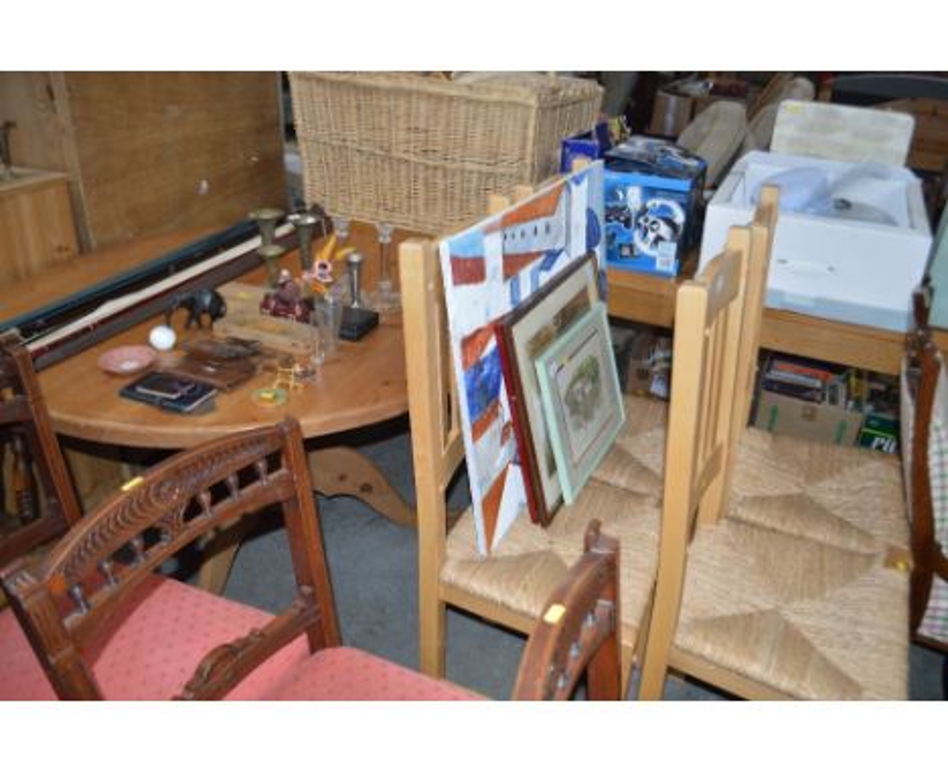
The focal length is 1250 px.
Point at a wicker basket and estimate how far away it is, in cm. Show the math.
Position in the image: (432, 142)
Edge pixels: (302, 155), (590, 126)
Span in the image = sqrt((590 - 302)**2 + (155 - 126)**2) = 289 px
True span ~ 69.7 cm
Depth = focal length * true span / span in the image = 1250 * 69.7 / 289 = 301.5 cm
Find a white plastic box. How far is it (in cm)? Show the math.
Position in the image: (833, 242)
Edge pixels: (712, 199), (922, 272)
Span in the image = sqrt((922 - 712)**2 + (272 - 199)**2) = 222 px
True span ~ 47.9 cm
Depth = focal length * true span / span in the image = 1250 * 47.9 / 222 = 269.7 cm
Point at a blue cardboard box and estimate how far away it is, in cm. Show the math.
Position in the image: (651, 205)
Edge pixels: (647, 272), (655, 138)
Span in the image = sqrt((655 - 647)**2 + (272 - 138)**2) = 134 px
True span ~ 29.8 cm
Depth = focal length * true span / span in the image = 1250 * 29.8 / 134 = 278.0 cm
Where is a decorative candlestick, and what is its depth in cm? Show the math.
Position in the image: (385, 288)
Edge pixels: (383, 223), (385, 311)
Span in the image = sqrt((385 - 383)**2 + (311 - 223)**2) = 88 px
True span ~ 19.1 cm
Depth = focal length * true span / span in the image = 1250 * 19.1 / 88 = 271.3 cm
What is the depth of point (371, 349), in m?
2.555
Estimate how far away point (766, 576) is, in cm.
234.0
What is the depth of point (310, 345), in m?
2.521
